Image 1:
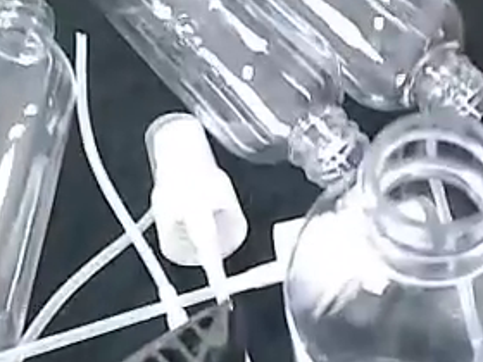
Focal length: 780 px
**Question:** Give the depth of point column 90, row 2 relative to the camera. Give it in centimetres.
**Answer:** 26.7 cm

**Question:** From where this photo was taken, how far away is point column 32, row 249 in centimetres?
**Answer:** 21.4 cm

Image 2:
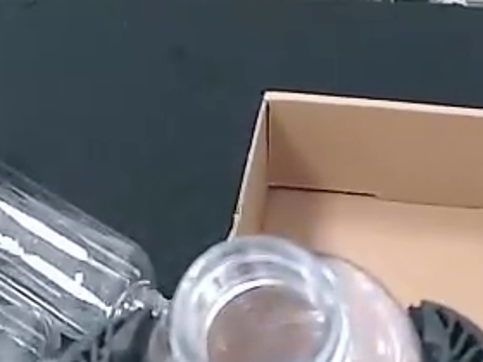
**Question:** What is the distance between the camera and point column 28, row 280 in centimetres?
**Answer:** 28.1 cm

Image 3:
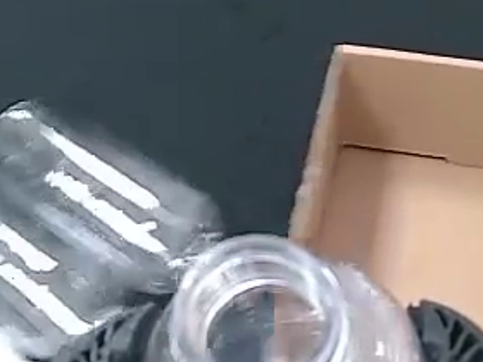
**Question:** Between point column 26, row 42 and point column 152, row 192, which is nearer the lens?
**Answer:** Point column 152, row 192

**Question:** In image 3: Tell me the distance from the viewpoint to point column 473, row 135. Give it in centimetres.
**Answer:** 30.5 cm

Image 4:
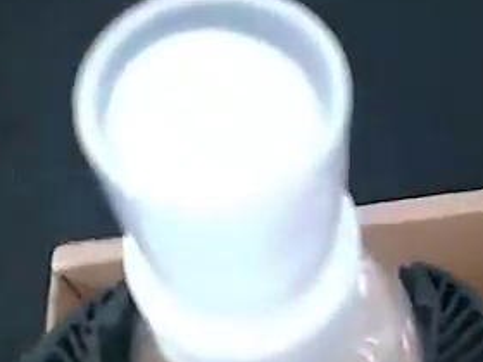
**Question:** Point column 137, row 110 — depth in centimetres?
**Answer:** 7.1 cm

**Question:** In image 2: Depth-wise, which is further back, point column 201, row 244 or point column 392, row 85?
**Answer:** Point column 392, row 85

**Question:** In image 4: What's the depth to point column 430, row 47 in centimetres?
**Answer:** 27.1 cm

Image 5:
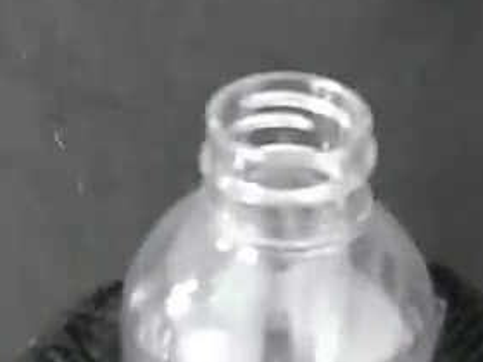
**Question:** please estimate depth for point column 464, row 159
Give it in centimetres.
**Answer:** 15.7 cm

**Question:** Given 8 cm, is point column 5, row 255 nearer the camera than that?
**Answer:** No

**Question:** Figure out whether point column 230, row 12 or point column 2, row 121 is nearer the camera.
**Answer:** Point column 230, row 12

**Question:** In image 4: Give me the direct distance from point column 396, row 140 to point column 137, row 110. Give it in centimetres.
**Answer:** 19.4 cm

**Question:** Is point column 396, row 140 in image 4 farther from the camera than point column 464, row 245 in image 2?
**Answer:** No

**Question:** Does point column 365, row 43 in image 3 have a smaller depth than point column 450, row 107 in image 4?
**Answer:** No

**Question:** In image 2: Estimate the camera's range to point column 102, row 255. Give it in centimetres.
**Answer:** 29.0 cm

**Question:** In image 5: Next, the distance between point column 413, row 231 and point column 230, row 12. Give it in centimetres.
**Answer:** 6.2 cm

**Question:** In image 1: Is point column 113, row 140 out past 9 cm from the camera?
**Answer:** Yes

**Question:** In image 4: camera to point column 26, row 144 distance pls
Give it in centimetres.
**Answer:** 28.0 cm

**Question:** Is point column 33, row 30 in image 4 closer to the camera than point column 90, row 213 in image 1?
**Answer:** No

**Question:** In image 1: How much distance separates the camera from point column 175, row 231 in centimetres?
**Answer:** 20.5 cm

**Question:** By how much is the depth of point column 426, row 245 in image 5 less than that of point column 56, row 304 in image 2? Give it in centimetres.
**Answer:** 10.8 cm

